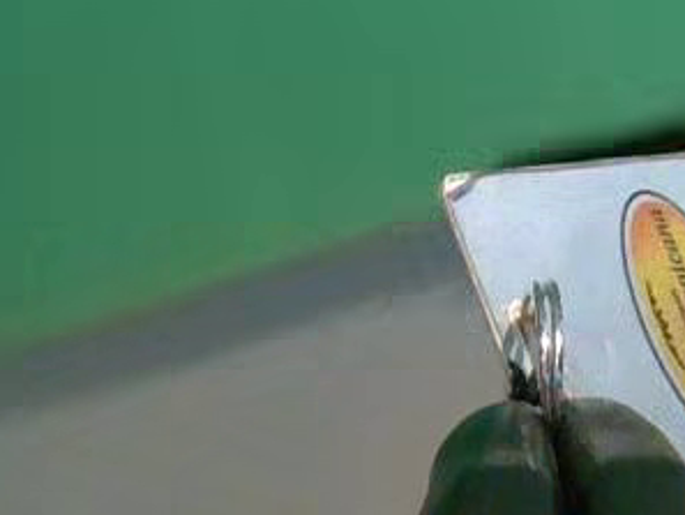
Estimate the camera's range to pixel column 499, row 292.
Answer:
about 11.9 centimetres
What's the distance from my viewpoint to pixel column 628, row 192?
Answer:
about 14.1 centimetres
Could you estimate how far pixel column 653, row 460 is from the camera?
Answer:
about 7.5 centimetres
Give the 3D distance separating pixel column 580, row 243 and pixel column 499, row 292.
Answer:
about 2.0 centimetres
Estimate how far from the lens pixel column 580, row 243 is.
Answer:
about 13.2 centimetres
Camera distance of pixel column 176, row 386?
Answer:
about 34.3 centimetres
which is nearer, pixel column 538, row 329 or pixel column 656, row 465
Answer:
pixel column 656, row 465
